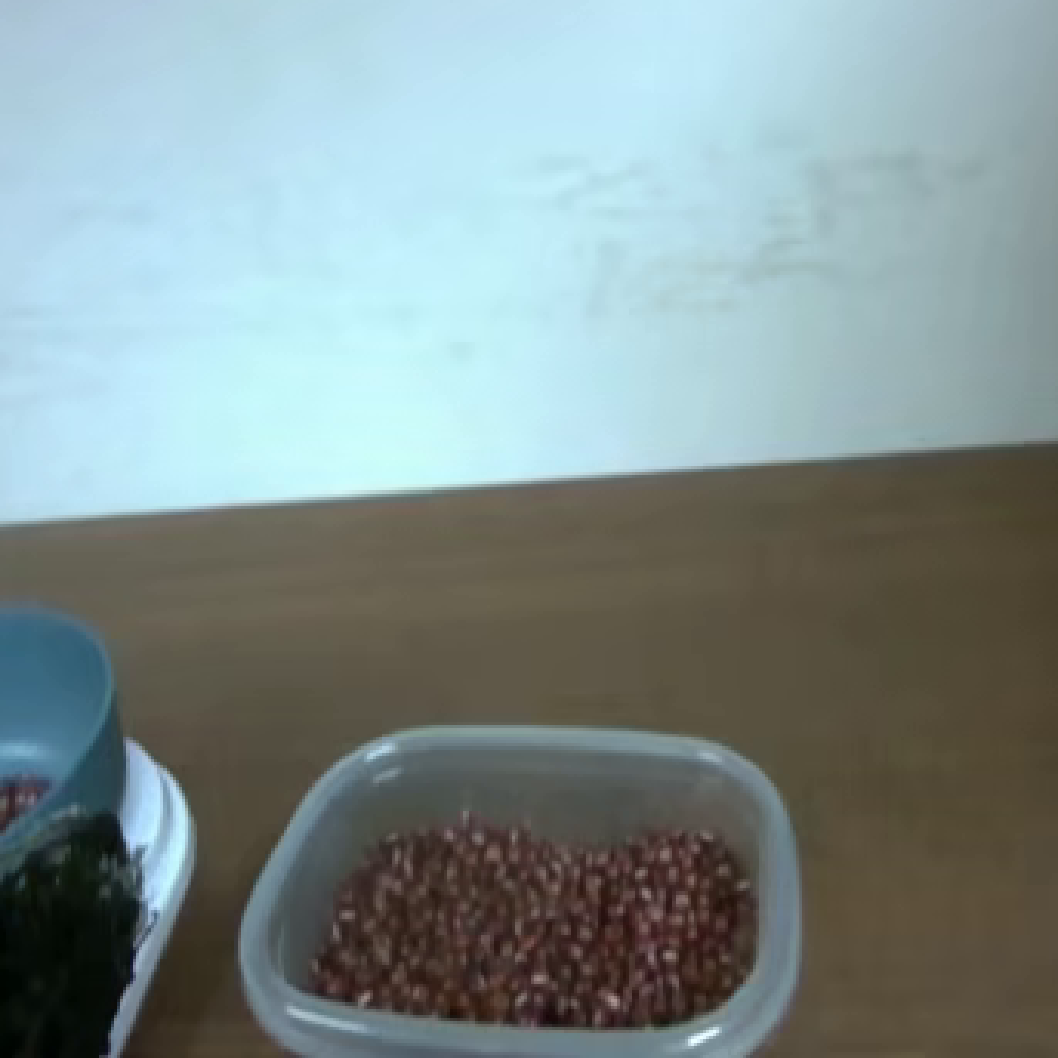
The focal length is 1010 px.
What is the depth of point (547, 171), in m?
0.58
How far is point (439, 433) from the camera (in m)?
0.66
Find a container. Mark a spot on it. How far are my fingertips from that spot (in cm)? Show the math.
Where the fingertips would meet: at (618, 868), depth ~ 9.5 cm
Container: at (584, 785), depth ~ 34.9 cm
Ahead = object depth - fingertip depth = 34.9 - 9.5 = 25.4 cm
Right of the fingertips ~ -1.2 cm
Down from the fingertips ~ 6.4 cm
Distance = sqrt(ahead**2 + right**2 + down**2) = sqrt(25.4**2 + (-1.2)**2 + 6.4**2) = 26.2 cm
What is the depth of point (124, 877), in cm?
9.4
